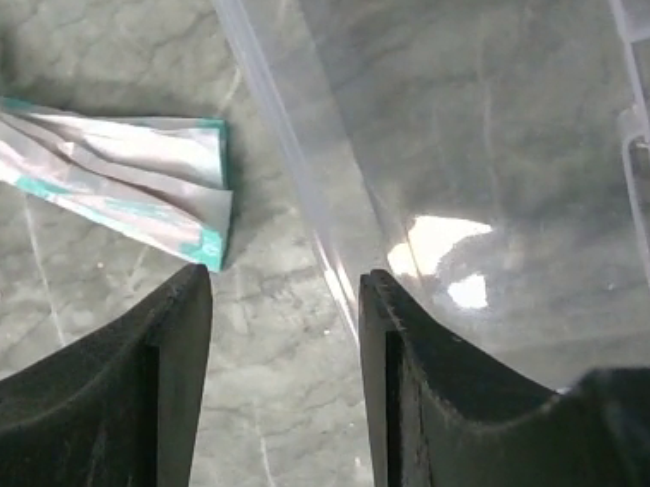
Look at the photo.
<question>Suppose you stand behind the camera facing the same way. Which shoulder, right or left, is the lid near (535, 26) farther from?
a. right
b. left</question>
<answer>b</answer>
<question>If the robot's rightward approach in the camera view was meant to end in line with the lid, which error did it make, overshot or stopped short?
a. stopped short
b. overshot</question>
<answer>a</answer>
